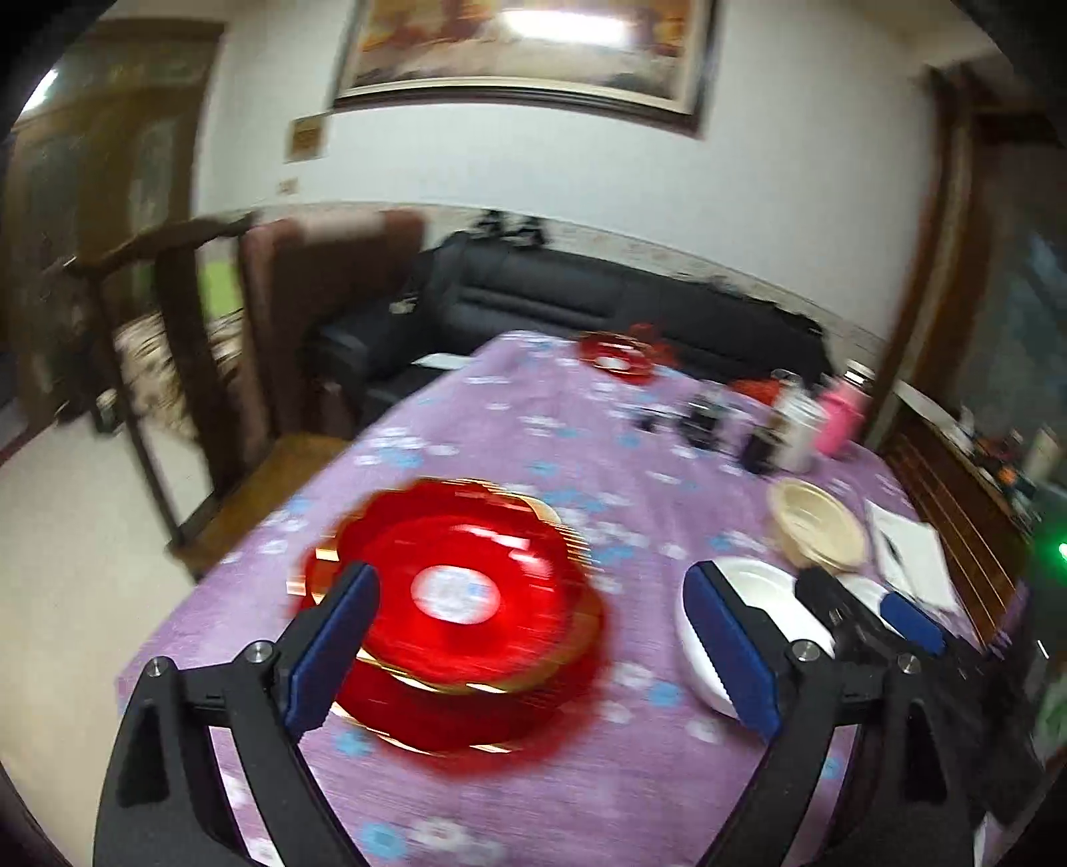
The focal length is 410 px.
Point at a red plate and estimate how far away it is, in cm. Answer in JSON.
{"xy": [620, 356], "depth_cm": 79.6}
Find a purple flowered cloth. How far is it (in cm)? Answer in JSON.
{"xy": [642, 789], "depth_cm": 18.2}
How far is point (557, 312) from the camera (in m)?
1.56
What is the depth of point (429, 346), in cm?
159.0
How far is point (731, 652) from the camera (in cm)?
7.9
